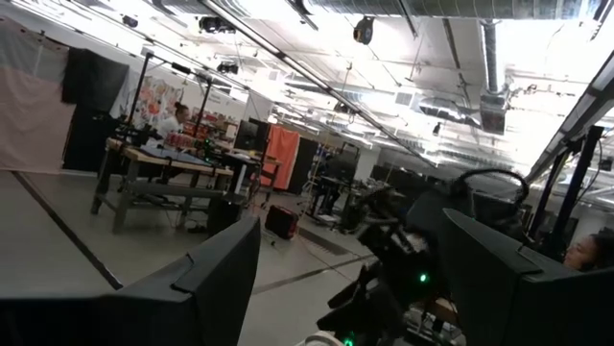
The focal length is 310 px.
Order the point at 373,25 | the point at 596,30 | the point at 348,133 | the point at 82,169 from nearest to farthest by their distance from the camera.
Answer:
the point at 596,30
the point at 373,25
the point at 82,169
the point at 348,133

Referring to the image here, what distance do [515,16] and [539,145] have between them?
356.3cm

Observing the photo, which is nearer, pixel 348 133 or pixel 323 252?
pixel 323 252

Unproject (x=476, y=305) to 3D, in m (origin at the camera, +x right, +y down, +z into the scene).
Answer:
(0.044, 0.034, 0.081)

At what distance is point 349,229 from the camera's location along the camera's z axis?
19.231ft

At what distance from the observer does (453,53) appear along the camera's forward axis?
3.901m

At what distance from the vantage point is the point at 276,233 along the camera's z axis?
478.2cm

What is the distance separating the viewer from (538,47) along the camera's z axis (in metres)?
3.108

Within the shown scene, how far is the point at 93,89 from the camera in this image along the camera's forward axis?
13.682ft

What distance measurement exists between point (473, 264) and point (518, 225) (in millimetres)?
359

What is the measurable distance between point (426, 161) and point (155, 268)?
15.327ft

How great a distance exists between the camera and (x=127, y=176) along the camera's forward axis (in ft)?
10.390

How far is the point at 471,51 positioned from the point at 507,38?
2.034 feet

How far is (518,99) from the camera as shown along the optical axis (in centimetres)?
412.6

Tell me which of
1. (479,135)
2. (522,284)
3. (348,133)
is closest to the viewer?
(522,284)

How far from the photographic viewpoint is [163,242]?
323.4 cm

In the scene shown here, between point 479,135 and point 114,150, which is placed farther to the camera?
point 479,135

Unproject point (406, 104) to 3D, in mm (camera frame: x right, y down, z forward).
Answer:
(1691, -1234, 5382)

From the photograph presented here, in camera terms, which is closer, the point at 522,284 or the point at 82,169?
the point at 522,284

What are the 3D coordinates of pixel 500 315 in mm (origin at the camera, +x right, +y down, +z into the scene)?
(45, 33, 72)

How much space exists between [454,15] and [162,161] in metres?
2.980

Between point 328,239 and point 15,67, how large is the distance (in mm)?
4756

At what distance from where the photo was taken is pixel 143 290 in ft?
0.197
